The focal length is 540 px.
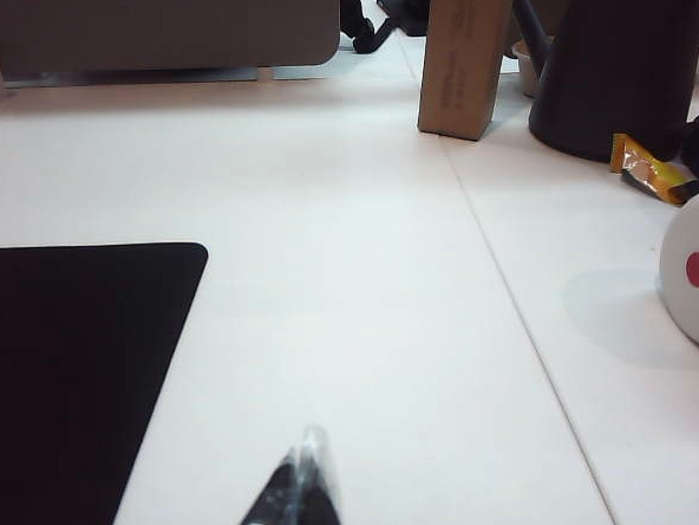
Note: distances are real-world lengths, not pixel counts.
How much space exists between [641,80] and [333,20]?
369mm

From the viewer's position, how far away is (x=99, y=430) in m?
0.261

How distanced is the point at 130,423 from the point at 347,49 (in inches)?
28.41

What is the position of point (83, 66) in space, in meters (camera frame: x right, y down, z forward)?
(-0.341, -0.251, 0.691)

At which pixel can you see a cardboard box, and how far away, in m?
[468, 52], 0.510 m

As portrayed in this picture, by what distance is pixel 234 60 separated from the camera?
692 millimetres

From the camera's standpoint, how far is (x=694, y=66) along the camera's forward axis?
18.51 inches

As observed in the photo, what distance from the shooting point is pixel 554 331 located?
1.047 feet

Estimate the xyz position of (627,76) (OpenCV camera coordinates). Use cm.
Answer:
(23.9, -16.0, 46.4)

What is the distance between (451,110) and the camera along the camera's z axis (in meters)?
0.545

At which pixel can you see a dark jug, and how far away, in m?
[619,66], 0.464 m

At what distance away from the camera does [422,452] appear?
25.3 centimetres

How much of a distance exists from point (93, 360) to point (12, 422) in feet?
0.160

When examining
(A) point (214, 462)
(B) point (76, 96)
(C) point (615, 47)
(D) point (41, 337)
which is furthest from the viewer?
(B) point (76, 96)

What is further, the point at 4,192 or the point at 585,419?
the point at 4,192

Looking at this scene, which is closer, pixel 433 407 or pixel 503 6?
pixel 433 407

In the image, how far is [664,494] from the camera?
0.234 metres

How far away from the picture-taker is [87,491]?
0.772ft

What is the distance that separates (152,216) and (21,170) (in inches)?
6.81
